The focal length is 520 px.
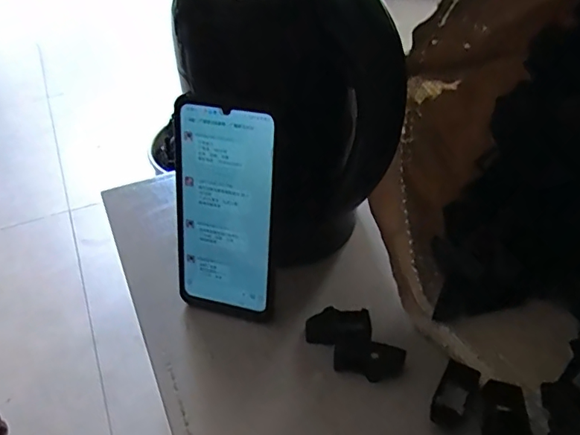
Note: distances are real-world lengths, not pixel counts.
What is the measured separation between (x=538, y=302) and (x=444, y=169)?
0.139 meters

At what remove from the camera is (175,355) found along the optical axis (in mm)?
390

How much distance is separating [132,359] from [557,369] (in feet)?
3.009

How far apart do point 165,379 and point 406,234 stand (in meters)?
0.215

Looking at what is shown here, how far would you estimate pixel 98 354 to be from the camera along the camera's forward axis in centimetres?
113.9

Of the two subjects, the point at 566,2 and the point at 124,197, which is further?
the point at 124,197

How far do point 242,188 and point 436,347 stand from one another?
0.186 metres

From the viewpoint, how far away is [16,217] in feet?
4.921

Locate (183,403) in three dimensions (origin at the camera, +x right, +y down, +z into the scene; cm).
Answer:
(-7.5, 13.1, 36.5)

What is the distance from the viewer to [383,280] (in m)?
0.460

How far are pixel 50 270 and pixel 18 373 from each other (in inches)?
9.89

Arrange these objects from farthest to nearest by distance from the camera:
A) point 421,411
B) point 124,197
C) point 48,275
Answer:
point 48,275 > point 124,197 > point 421,411

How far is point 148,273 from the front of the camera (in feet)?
1.499

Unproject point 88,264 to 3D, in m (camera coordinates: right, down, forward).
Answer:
(-0.489, 0.113, 1.259)

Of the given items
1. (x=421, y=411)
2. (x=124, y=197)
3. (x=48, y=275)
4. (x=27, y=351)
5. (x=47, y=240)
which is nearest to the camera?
(x=421, y=411)

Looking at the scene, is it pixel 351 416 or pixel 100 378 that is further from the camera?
pixel 100 378

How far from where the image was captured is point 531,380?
14.36 inches

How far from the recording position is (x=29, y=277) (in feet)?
3.966

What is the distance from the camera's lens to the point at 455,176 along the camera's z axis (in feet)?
1.544

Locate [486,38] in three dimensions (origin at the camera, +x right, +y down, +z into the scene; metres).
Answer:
(0.150, -0.137, 0.396)

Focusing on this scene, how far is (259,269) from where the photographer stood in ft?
1.276

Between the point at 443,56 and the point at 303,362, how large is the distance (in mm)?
255
